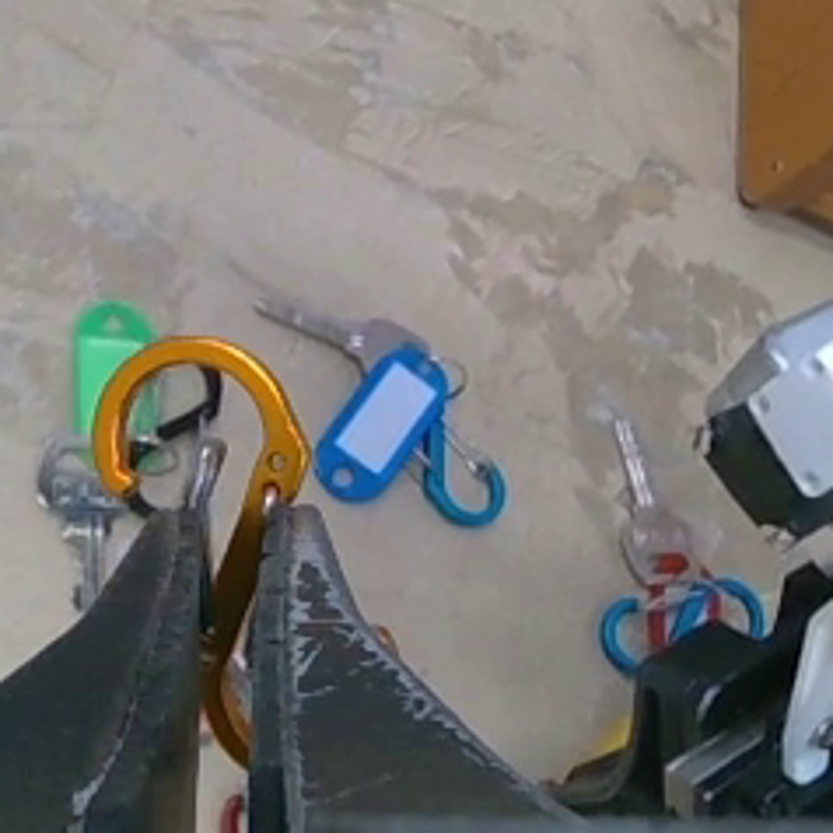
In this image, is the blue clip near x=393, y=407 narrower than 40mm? Yes
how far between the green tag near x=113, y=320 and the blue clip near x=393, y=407 Approx. 80mm
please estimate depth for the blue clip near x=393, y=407 Approx. 378mm
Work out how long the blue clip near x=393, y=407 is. Approx. 47mm
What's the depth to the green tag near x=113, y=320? Approx. 365mm
